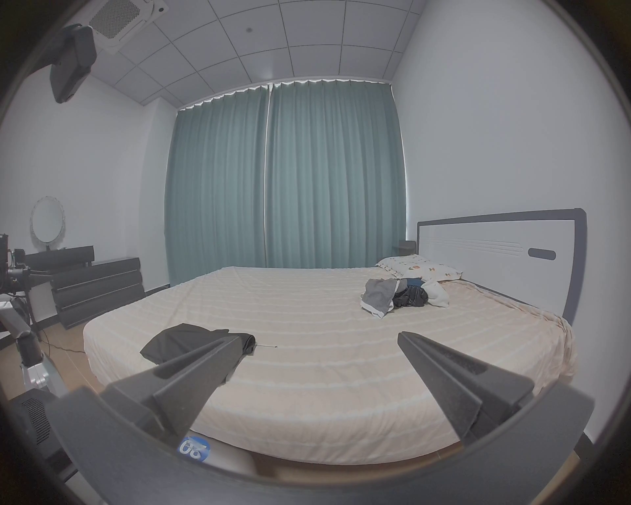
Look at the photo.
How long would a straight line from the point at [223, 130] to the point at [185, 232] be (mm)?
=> It comes to 1479 millimeters.
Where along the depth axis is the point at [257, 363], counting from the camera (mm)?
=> It's 389 millimeters away.
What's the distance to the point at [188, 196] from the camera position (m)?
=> It's roughly 1.941 meters from the lens.
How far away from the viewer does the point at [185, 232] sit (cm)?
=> Approximately 200.4 centimeters.
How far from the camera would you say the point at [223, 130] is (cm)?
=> Estimated at 181.7 centimeters.
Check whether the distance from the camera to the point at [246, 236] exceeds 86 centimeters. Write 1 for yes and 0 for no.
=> 1
